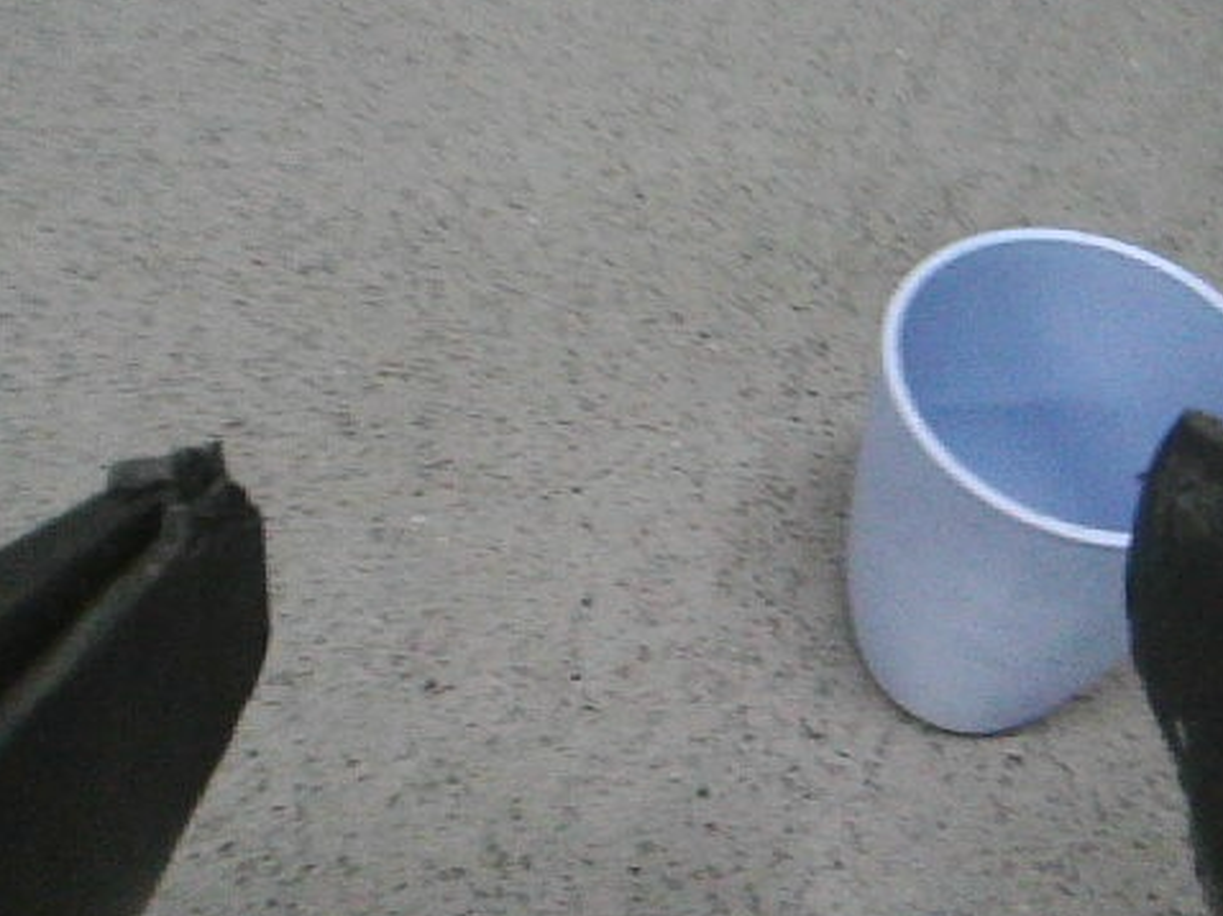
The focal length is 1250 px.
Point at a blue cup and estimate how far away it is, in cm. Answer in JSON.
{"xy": [1042, 351], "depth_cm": 28.5}
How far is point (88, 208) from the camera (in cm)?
39.3
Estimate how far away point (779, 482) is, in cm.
34.3
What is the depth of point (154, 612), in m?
0.085
